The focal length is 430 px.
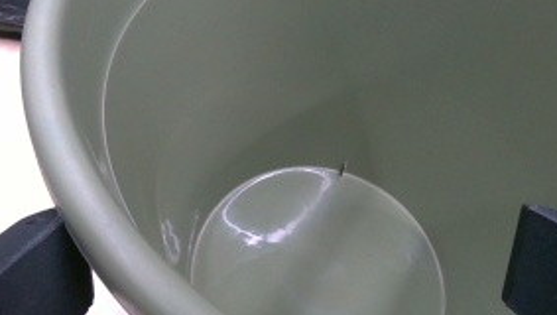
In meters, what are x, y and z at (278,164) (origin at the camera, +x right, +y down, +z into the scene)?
(0.000, 0.004, 0.207)

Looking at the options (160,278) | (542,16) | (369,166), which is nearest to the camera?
(160,278)

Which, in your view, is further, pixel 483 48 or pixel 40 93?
pixel 483 48

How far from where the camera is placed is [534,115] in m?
0.18

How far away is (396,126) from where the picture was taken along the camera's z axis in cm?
20.5

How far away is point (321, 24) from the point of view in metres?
0.19

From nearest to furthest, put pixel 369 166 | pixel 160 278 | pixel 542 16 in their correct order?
pixel 160 278 < pixel 542 16 < pixel 369 166

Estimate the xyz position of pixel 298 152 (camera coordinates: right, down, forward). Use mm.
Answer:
(9, -2, 208)

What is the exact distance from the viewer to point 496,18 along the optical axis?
0.18m

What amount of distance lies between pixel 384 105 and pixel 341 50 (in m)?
0.03

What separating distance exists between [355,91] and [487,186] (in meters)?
0.07

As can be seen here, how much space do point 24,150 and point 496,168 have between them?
0.31 m

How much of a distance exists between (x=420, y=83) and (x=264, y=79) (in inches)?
2.77

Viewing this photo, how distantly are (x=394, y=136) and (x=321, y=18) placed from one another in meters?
0.06

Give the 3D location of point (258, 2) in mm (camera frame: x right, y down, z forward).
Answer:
(-8, -62, 177)

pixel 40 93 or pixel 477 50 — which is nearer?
pixel 40 93

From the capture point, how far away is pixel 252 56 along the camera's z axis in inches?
7.21

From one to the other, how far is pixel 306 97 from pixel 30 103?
133 mm

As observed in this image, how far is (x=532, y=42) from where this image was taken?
18.2cm

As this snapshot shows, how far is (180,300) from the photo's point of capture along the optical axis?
63 mm

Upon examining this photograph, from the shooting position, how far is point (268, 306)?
176 mm

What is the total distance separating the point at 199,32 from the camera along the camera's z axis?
0.548ft

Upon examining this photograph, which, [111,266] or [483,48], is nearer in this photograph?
[111,266]
